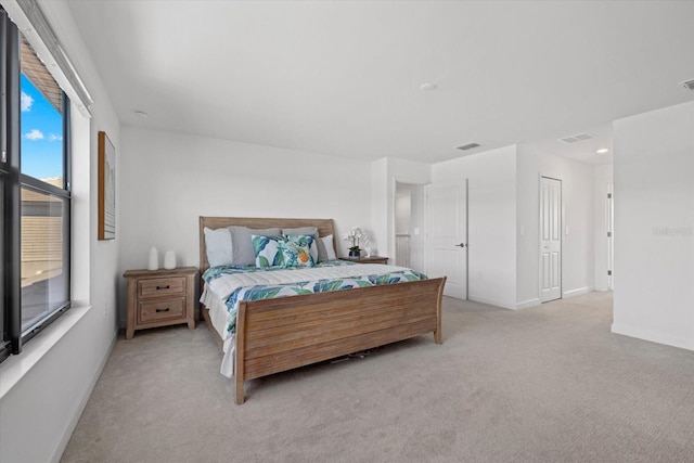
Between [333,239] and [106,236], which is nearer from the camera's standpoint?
[106,236]

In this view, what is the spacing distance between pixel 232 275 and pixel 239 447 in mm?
1584

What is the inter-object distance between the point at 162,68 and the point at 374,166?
3652mm

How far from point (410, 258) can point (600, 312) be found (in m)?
3.02

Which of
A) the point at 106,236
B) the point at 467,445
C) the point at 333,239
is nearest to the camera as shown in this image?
the point at 467,445

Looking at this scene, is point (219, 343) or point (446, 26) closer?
point (446, 26)

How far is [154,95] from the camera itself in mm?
2926

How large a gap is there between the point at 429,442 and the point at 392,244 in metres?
3.71

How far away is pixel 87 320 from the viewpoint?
6.81 feet

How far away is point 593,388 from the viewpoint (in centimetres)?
223

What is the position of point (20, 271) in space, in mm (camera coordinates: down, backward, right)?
(169, -1339, -1375)

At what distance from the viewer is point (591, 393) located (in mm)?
2168

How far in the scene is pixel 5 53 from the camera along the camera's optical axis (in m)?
1.27

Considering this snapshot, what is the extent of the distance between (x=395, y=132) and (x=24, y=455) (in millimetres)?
3924

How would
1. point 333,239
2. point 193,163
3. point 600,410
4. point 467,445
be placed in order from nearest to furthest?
point 467,445 < point 600,410 < point 193,163 < point 333,239

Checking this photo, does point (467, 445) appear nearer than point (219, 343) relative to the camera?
Yes

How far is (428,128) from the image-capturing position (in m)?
3.82

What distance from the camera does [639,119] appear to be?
3318 millimetres

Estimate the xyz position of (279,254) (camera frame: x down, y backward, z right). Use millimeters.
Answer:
(268, -3752, -798)

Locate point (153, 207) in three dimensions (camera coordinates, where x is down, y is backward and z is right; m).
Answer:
(-0.29, -3.84, -2.33)

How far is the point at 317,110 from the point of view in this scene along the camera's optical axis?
3.27 m

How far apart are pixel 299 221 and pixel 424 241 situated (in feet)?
7.99

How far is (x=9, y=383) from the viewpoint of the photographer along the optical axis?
109cm
